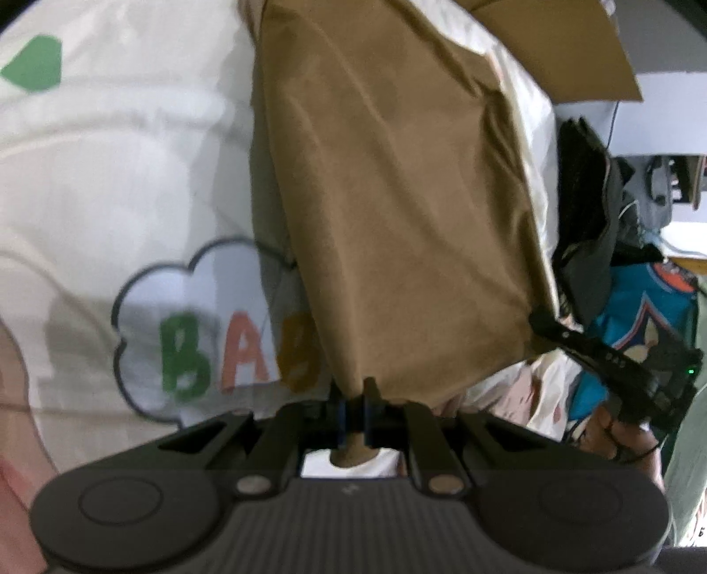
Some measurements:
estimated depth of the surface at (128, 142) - 9.9 centimeters
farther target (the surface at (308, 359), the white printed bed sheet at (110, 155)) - the surface at (308, 359)
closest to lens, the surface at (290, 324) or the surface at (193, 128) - the surface at (193, 128)
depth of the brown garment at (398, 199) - 18.0 centimeters
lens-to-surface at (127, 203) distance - 10.4 centimeters
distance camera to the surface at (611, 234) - 33.6 centimeters
